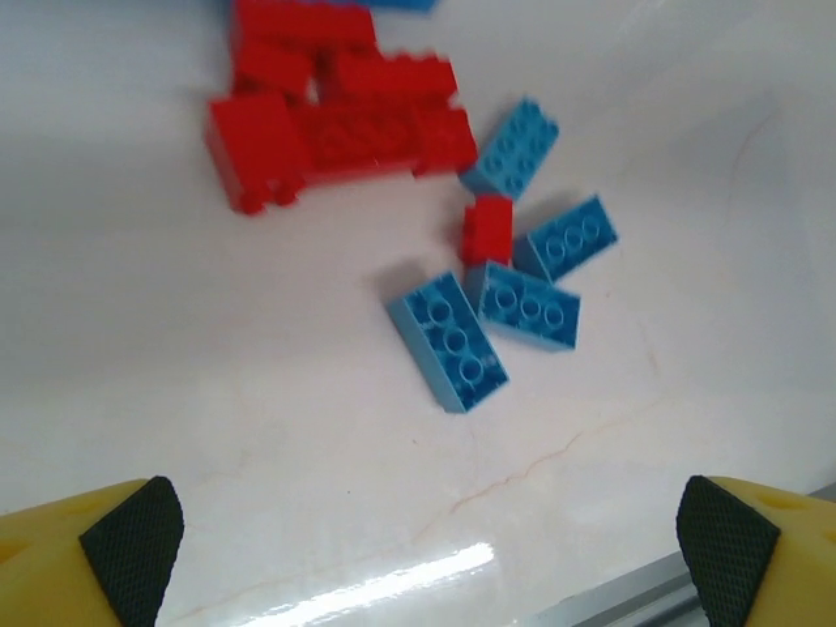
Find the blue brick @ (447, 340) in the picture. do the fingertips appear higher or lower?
The fingertips are lower in the picture.

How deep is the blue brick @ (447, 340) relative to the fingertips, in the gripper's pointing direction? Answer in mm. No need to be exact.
It's 152 mm.

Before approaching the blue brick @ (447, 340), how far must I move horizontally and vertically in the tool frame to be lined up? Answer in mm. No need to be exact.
You'd move 11 mm to the right and 49 mm down.

